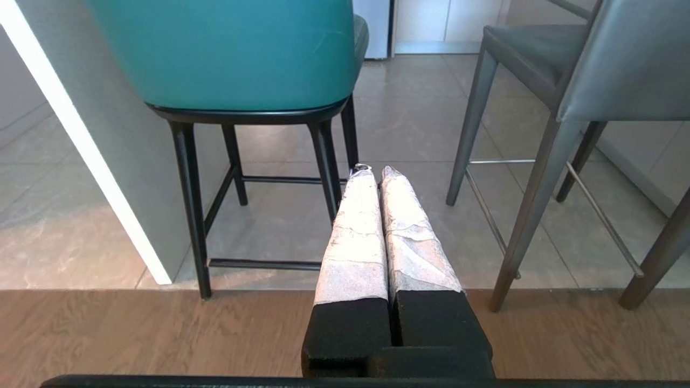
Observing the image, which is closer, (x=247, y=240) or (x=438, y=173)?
(x=247, y=240)

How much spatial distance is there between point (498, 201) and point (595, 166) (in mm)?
490

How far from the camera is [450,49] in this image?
7.729ft

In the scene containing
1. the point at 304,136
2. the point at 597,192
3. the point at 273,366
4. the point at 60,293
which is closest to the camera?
the point at 273,366

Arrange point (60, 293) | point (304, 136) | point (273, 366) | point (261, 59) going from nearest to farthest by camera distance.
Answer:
point (261, 59)
point (273, 366)
point (60, 293)
point (304, 136)

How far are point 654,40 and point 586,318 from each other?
2.278 ft

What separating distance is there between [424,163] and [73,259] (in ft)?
4.125

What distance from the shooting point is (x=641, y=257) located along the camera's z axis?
104.4 cm

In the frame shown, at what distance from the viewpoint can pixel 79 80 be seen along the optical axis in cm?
65.0

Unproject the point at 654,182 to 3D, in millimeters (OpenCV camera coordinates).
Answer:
(1010, -54, 1140)

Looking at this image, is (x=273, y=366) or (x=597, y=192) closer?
(x=273, y=366)

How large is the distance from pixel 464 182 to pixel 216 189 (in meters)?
0.932

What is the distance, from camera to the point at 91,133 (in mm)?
679

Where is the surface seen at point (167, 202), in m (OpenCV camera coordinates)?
(-0.494, 0.010, 0.962)

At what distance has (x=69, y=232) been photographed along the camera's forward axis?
115.0 centimetres

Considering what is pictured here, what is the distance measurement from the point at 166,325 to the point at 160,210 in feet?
0.981

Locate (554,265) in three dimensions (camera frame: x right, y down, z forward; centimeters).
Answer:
(61.1, 19.8, 102.4)

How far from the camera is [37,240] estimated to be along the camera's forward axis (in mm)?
1127

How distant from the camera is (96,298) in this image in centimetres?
96.0

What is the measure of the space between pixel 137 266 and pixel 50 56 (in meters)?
0.645

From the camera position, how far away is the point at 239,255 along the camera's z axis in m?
1.068

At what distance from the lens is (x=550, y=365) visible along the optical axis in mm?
814

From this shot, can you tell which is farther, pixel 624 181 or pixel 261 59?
pixel 624 181
